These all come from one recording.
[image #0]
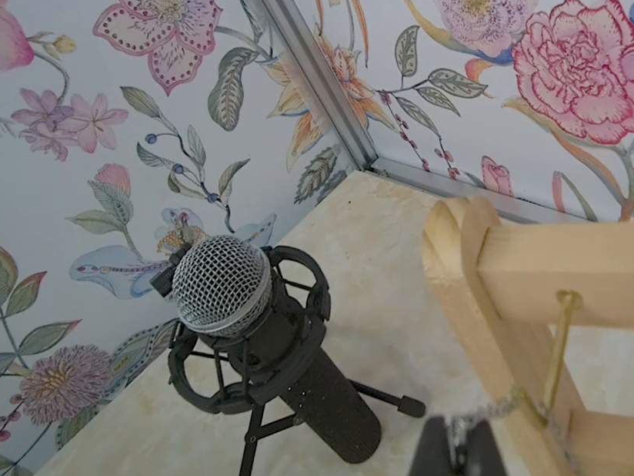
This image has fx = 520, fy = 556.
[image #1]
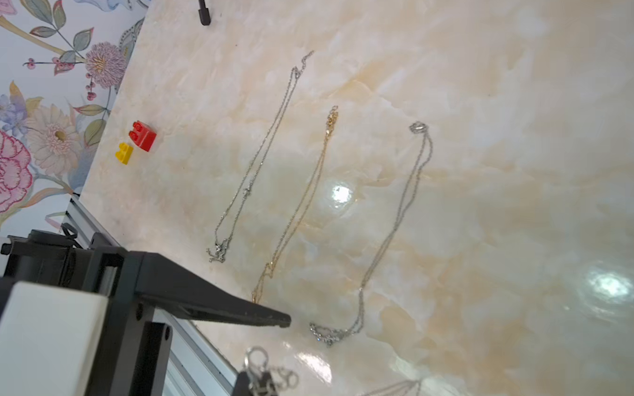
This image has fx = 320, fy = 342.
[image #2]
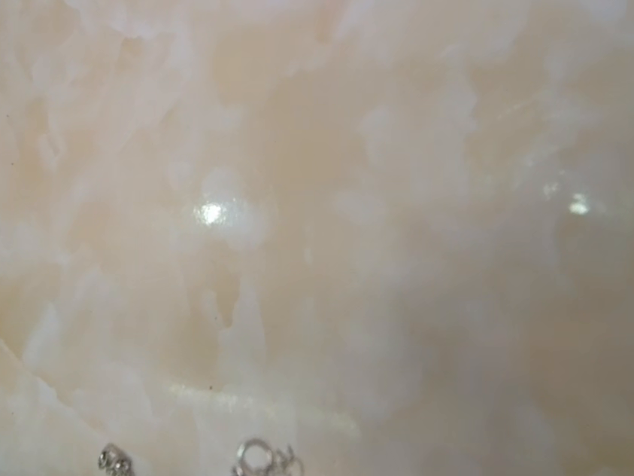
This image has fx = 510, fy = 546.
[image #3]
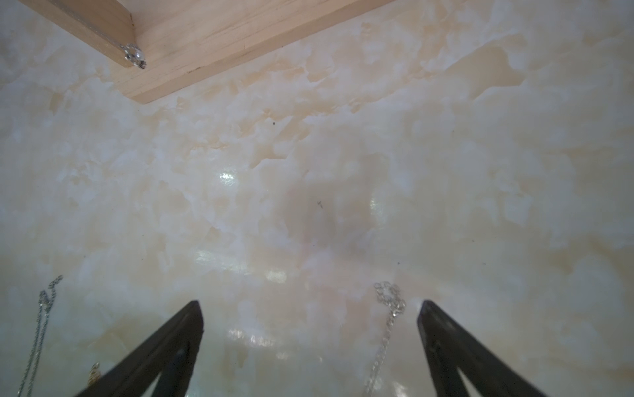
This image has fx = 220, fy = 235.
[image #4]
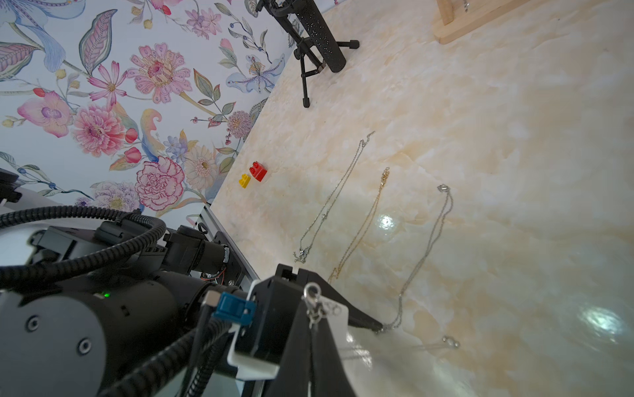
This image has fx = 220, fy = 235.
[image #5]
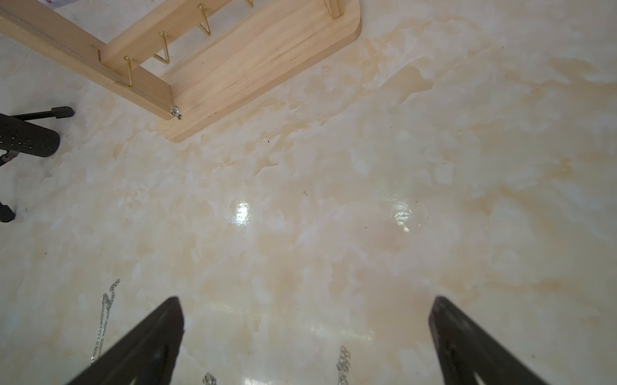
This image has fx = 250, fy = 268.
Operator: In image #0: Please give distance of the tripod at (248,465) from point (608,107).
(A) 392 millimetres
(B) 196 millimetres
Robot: (A)
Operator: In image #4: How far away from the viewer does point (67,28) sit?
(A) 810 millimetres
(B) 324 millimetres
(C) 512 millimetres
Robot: (C)
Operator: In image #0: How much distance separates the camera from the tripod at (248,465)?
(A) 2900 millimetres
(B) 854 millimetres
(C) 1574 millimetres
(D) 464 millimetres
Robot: (D)
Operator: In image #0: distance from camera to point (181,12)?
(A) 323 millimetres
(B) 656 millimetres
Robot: (B)
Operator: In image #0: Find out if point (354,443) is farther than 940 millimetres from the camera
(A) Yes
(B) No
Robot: (B)
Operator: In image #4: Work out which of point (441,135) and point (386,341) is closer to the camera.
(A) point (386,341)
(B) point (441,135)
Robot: (A)
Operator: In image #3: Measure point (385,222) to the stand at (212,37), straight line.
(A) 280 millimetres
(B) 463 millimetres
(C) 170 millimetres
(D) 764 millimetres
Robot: (C)
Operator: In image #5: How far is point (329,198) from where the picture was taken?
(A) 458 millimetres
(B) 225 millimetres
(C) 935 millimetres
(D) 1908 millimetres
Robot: (B)
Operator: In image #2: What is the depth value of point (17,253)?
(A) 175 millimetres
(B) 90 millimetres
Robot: (A)
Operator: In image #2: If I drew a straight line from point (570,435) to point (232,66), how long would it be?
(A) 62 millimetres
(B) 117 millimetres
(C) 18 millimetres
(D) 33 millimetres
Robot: (B)
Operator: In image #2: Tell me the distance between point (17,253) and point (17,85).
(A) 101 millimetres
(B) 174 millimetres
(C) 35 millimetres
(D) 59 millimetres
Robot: (D)
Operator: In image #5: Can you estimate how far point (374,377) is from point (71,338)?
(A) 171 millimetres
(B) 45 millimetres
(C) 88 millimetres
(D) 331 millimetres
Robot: (D)
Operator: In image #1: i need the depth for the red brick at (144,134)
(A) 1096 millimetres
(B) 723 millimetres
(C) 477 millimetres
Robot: (C)
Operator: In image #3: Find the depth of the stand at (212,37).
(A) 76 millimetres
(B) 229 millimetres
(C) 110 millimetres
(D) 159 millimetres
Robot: (D)
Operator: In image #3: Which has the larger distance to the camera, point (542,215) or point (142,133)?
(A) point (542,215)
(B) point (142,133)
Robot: (B)
